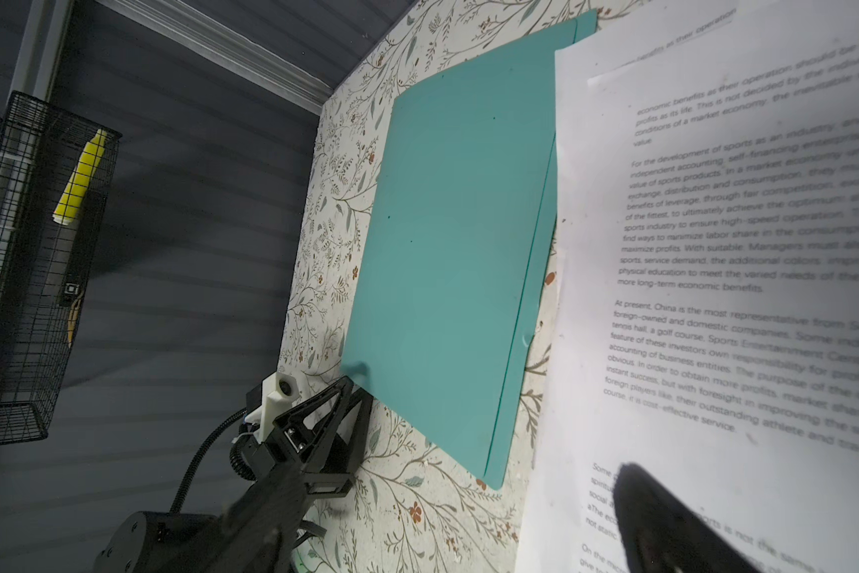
Q1. What 3D move, in the hand's own frame, puts the fingertips on the sheet at (754, 347) in m?
A1. Right 0.12 metres / up 0.01 metres / forward 0.05 metres

